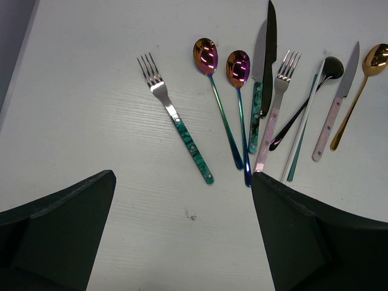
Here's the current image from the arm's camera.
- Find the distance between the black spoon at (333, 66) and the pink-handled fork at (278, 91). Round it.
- 10 centimetres
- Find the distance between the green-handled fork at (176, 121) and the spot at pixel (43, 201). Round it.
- 26 centimetres
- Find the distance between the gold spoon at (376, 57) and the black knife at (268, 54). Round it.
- 18 centimetres
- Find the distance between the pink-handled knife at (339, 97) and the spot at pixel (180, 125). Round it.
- 27 centimetres
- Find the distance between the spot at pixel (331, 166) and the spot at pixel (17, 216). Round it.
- 40 centimetres
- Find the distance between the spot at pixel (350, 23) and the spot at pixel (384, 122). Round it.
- 18 centimetres
